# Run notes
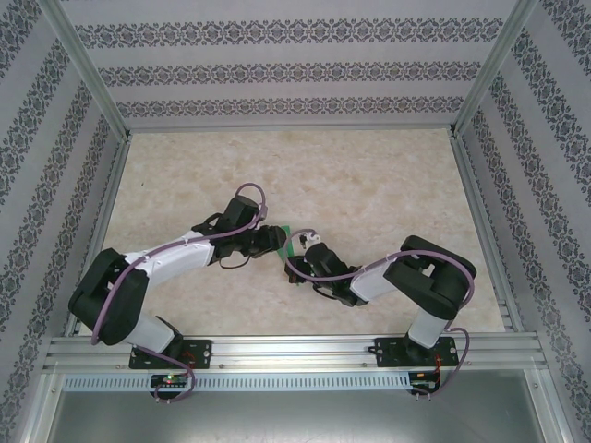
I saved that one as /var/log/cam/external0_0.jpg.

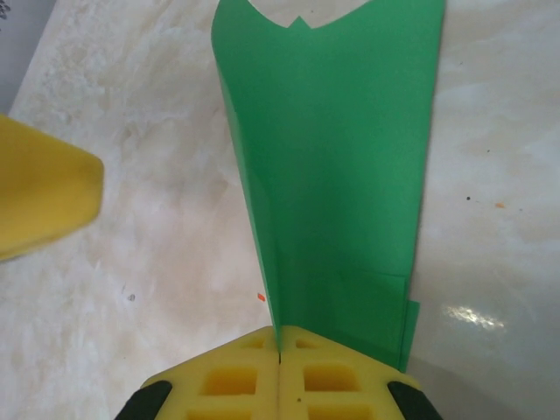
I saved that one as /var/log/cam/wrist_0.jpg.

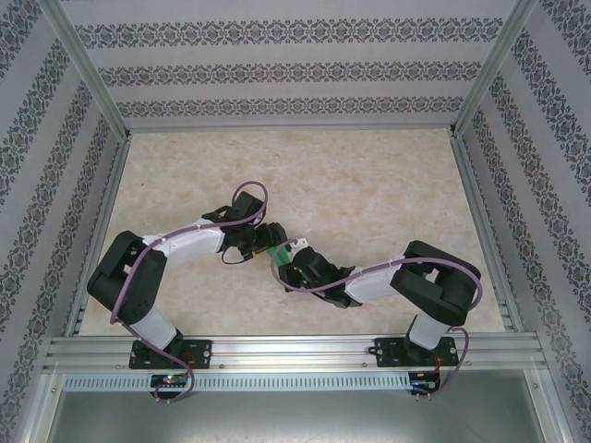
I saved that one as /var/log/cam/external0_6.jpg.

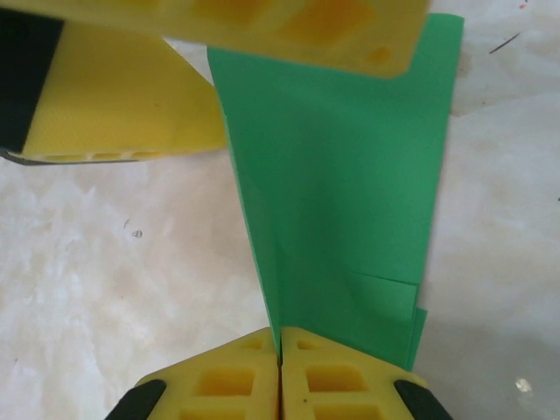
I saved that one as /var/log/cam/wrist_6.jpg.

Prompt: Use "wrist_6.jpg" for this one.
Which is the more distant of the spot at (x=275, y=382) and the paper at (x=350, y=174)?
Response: paper at (x=350, y=174)

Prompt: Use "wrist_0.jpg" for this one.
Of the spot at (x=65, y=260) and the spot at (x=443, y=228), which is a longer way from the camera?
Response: spot at (x=65, y=260)

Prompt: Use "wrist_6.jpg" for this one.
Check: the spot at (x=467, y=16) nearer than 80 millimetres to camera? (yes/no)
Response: no

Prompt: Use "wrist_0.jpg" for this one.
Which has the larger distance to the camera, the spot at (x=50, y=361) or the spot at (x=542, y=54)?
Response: spot at (x=50, y=361)

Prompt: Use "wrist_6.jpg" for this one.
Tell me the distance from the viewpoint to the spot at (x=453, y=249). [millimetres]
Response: 101

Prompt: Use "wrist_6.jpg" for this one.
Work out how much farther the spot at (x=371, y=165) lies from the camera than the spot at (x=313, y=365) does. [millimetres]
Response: 46

